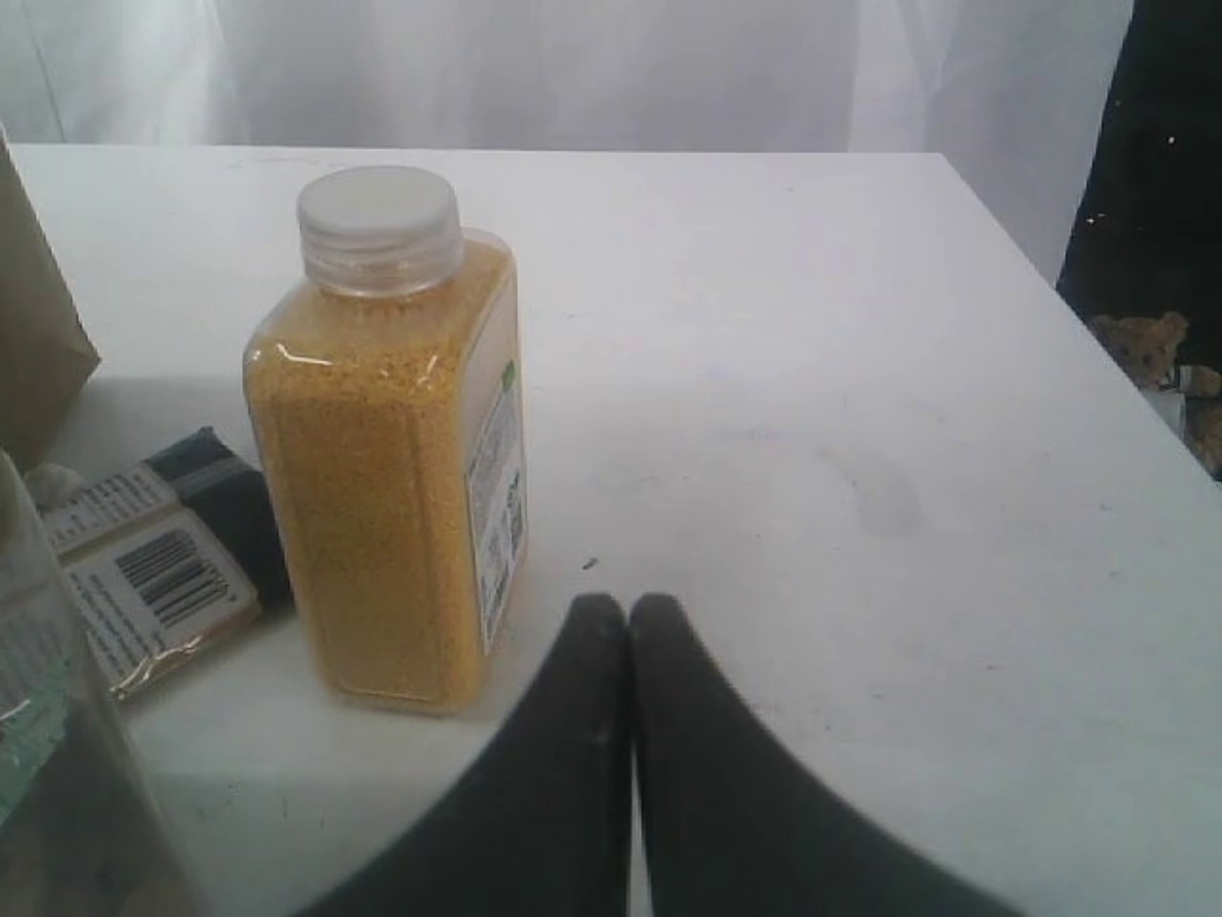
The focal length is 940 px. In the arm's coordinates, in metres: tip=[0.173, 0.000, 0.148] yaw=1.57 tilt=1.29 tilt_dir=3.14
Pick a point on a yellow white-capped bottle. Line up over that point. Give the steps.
Yellow white-capped bottle: at (384, 470)
Spot straight below the gripper: below the image
Error right in the image ≈ -0.056 m
Error up in the image ≈ 0.110 m
Image right, in the arm's axes = (cos(yaw), sin(yaw)) = (cos(1.57), sin(1.57)) = (0.001, 1.000)
Image up, in the arm's axes = (-sin(yaw), cos(yaw)) = (-1.000, 0.001)
Move = error right × image right + error up × image up = -0.056 × (0.001, 1.000) + 0.110 × (-1.000, 0.001) = (-0.110, -0.056) m
Goal = tip + move = (0.173, 0.000) + (-0.110, -0.056) = (0.063, -0.056) m
Length of the move = √((-0.110)² + (-0.056)²) = 0.123 m
Lined up before the move (within 0.02 m)? 0.123 ≥ 0.02, so no
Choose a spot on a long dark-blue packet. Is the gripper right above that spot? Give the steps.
Long dark-blue packet: at (155, 574)
Spot straight below the gripper: below the image
Error right in the image ≈ -0.148 m
Error up in the image ≈ 0.150 m
Image right, in the arm's axes = (cos(yaw), sin(yaw)) = (cos(1.57), sin(1.57)) = (0.001, 1.000)
Image up, in the arm's axes = (-sin(yaw), cos(yaw)) = (-1.000, 0.001)
Move = error right × image right + error up × image up = -0.148 × (0.001, 1.000) + 0.150 × (-1.000, 0.001) = (-0.150, -0.148) m
Goal = tip + move = (0.173, 0.000) + (-0.150, -0.148) = (0.023, -0.148) m
Length of the move = √((-0.150)² + (-0.148)²) = 0.211 m
Lined up (within 0.02 m)? 0.211 ≥ 0.02, so no
